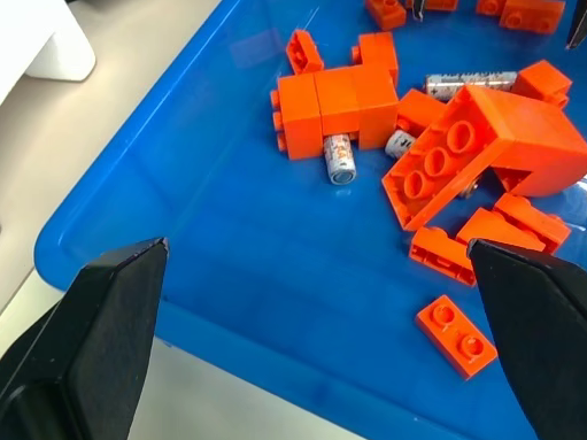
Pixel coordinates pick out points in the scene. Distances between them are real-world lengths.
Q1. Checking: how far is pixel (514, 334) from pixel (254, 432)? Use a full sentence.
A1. As the crow flies, pixel (514, 334) to pixel (254, 432) is 0.119 meters.

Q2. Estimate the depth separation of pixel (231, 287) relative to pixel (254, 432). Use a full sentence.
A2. The distance from the camera to pixel (231, 287) minus the distance to pixel (254, 432) comes out to 0.028 meters.

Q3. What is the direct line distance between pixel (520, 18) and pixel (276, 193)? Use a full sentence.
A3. Pixel (276, 193) lies at a distance from pixel (520, 18) of about 0.169 meters.

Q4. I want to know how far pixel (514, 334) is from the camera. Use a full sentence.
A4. By my estimate, pixel (514, 334) is 0.084 meters from the camera.

